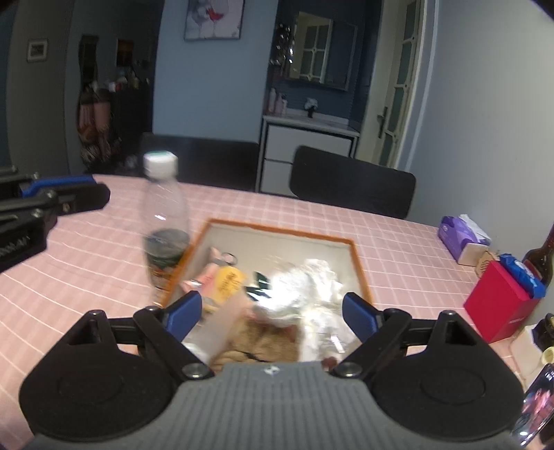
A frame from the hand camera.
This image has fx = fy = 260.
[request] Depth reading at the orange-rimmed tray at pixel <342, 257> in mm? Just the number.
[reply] 365
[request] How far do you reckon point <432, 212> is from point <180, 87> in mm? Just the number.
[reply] 1868
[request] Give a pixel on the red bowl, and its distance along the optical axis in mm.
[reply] Not in this picture
